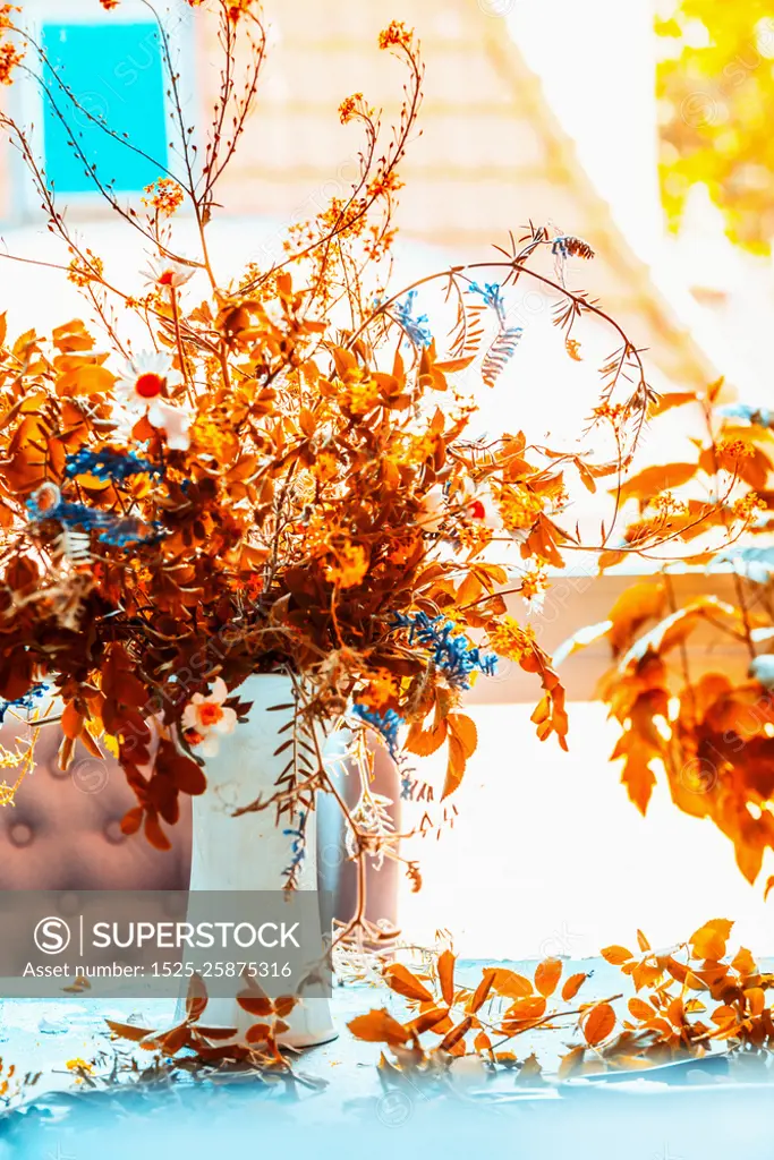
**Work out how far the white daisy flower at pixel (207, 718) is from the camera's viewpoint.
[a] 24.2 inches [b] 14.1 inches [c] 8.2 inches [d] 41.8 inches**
d

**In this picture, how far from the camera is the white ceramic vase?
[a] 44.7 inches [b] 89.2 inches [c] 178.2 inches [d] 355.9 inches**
a

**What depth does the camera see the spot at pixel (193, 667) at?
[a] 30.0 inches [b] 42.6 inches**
b

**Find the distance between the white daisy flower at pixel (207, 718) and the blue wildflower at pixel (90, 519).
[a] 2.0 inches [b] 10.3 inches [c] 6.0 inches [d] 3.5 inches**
c

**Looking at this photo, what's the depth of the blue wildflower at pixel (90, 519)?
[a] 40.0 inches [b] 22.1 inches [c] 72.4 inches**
a

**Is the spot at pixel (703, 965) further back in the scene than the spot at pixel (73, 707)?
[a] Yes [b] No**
a

